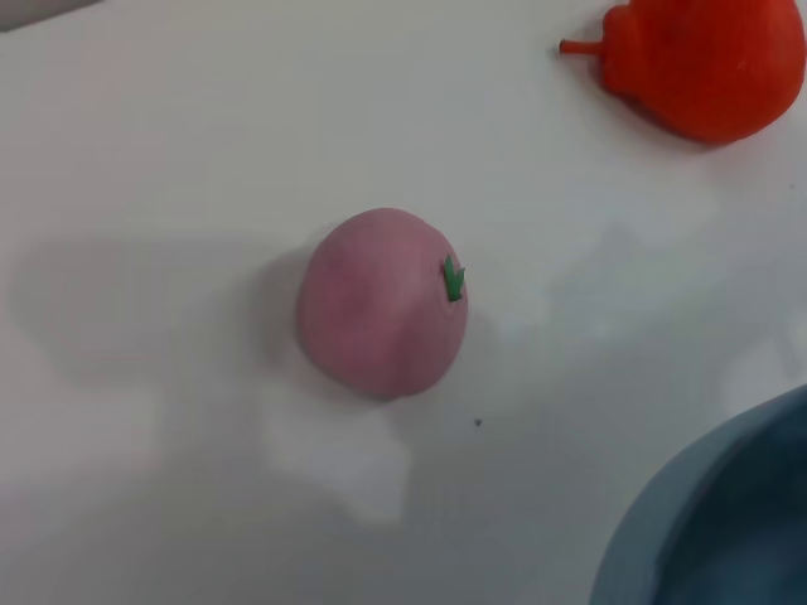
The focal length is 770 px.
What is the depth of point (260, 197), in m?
0.30
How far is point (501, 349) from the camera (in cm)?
29.4
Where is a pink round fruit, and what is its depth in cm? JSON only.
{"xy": [383, 304], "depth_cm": 23.7}
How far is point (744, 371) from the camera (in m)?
0.31
